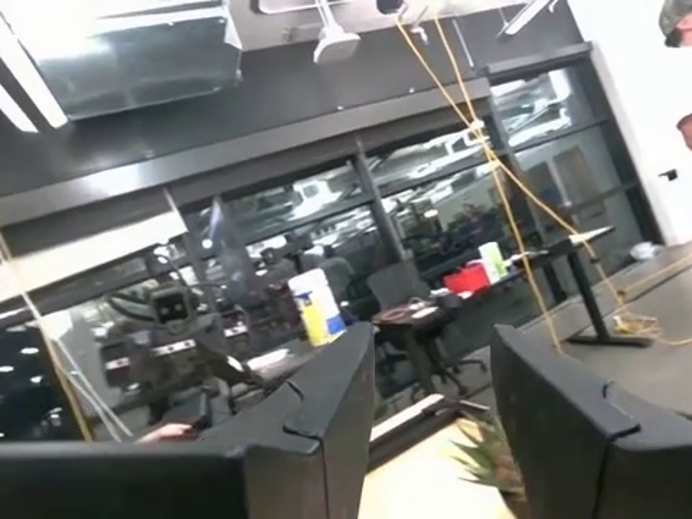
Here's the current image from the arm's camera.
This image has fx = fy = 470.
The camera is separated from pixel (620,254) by 185.7 in.
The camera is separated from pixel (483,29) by 168.3 in.
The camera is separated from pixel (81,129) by 126.1 in.
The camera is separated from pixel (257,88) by 140.6 in.
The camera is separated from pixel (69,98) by 104.4 in.
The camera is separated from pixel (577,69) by 186.8 in.
